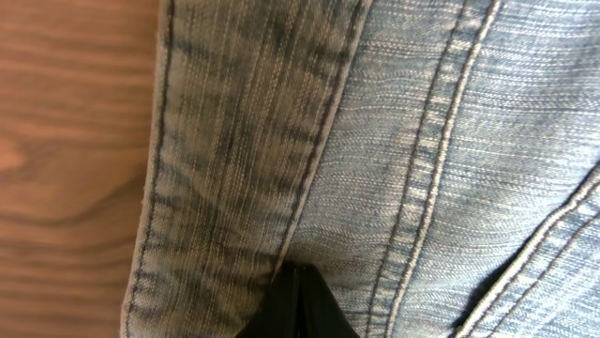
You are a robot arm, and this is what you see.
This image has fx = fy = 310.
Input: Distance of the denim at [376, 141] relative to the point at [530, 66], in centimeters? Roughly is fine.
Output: 5 centimeters
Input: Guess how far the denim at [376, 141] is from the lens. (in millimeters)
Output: 88 millimeters
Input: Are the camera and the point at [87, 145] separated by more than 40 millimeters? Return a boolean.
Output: true
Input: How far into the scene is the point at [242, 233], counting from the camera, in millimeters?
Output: 95 millimeters
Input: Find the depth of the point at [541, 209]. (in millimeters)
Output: 93 millimeters
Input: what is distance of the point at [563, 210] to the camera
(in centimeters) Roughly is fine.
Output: 9 centimeters
